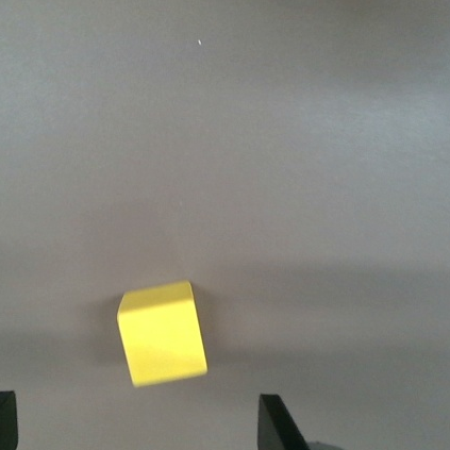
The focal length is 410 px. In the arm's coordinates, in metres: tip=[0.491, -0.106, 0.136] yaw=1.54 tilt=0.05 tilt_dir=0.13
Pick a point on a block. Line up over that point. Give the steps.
Block: at (163, 333)
Going straight down, the gripper lands at: (148, 324)
Error right in the picture: about 0.009 m
Error up in the picture: about -0.007 m
Picture right, in the arm's axes = (cos(yaw), sin(yaw)) = (cos(1.54), sin(1.54)) = (0.031, 1.000)
Picture up, in the arm's axes = (-sin(yaw), cos(yaw)) = (-1.000, 0.031)
Move = error right * picture right + error up * picture up = 0.009 * (0.031, 1.000) + (-0.007) * (-1.000, 0.031) = (0.007, 0.009) m
Target = tip + move = (0.491, -0.106) + (0.007, 0.009) = (0.498, -0.097) m
Length of the move = sqrt(0.007^2 + 0.009^2) = 0.011 m
Lined up before the move (within 0.02 m)? 0.011 < 0.02, so yes
